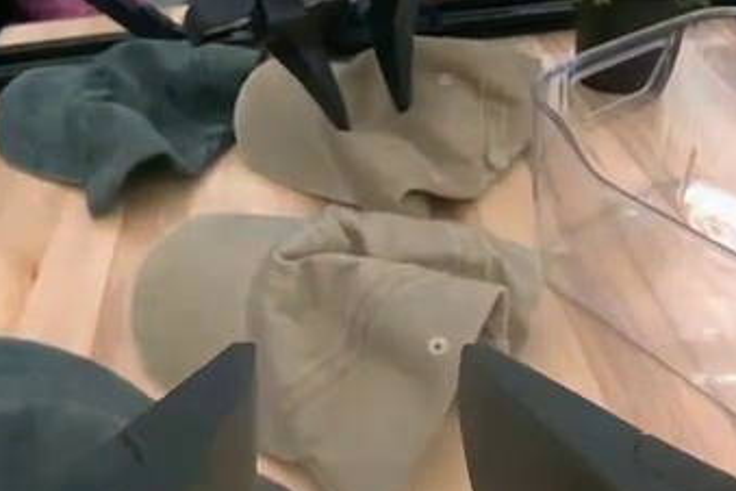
Which side of the tan hat near x=359, y=292, left or right as the camera sees it, would you poke so that it slides closer to the grey hat near x=109, y=118? Answer: right
If the gripper ignored the item closer to the image's top edge, which of the grey hat near x=109, y=118 or the tan hat near x=359, y=292 would it pick? Answer: the tan hat
If the robot finishes with the tan hat near x=359, y=292 and moves on to the grey hat near x=109, y=118, is its sideways motion in the image to the right or left? Answer: left
If this image loads line by line from the top down, which of the grey hat near x=109, y=118 or the tan hat near x=359, y=292 appears on screen first? Answer: the grey hat
In a depth map coloured red for near and blue for far, would the grey hat near x=109, y=118 be bluer than the tan hat near x=359, y=292? Answer: yes
